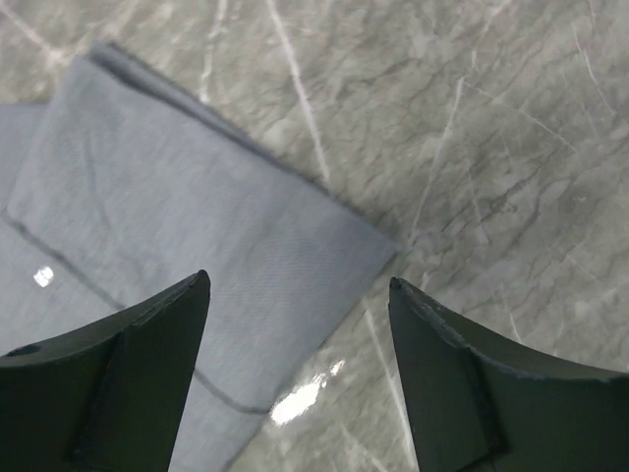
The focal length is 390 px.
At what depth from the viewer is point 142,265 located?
228 millimetres

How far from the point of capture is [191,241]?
22.4 cm

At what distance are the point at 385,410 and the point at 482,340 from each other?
16.8 cm

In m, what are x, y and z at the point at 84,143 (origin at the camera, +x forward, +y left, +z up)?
(0.229, 0.138, 0.057)

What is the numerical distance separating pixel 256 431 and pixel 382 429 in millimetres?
80

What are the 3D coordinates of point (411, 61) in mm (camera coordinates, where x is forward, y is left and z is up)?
(206, -53, 95)

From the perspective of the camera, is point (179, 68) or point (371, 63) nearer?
point (371, 63)

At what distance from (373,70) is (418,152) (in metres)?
0.051

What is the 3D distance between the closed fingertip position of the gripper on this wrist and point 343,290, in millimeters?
83

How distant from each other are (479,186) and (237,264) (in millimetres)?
140

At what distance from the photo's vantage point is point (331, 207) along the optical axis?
218 mm

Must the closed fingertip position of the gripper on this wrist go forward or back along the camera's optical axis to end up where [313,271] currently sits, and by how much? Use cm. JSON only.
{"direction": "forward", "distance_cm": 8.0}

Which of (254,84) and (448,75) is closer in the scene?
(448,75)

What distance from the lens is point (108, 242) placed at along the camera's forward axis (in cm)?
23.2

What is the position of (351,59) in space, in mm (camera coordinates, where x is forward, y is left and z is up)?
(212, -21, 99)

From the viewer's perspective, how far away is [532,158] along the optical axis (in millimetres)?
199

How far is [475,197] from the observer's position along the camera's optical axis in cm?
20.7

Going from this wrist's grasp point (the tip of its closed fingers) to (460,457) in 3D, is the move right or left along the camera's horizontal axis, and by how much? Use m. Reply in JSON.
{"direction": "right", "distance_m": 0.036}

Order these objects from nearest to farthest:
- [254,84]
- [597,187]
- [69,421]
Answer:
1. [69,421]
2. [597,187]
3. [254,84]

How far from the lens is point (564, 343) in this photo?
206 mm

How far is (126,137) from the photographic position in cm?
22.9

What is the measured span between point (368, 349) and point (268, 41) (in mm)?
189

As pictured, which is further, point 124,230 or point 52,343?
point 124,230

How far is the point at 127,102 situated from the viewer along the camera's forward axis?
0.229m

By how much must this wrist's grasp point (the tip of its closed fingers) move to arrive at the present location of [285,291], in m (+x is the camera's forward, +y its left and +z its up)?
(0.079, 0.010, -0.014)

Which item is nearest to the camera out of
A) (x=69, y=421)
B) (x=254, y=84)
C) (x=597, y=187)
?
(x=69, y=421)
